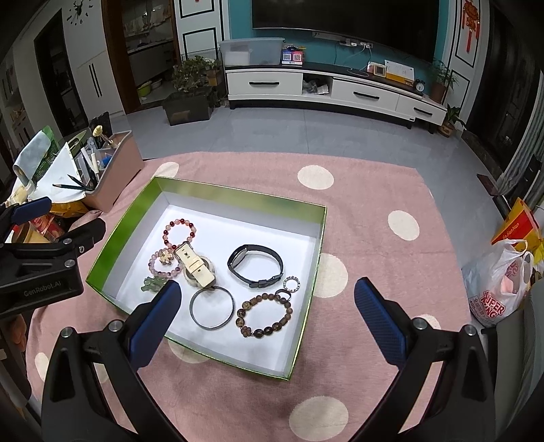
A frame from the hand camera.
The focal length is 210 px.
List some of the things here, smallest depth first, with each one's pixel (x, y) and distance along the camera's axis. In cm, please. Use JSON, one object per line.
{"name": "beige watch", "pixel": [185, 253], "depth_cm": 23.8}
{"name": "brown beaded bracelet", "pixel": [283, 296], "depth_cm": 26.3}
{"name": "black wristband", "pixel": [238, 254], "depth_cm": 28.3}
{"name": "pink beaded bracelet", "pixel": [165, 256], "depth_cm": 28.7}
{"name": "green box", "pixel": [225, 219], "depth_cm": 34.0}
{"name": "potted plant", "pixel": [195, 99], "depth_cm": 136.5}
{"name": "white TV cabinet", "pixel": [349, 91], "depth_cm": 136.9}

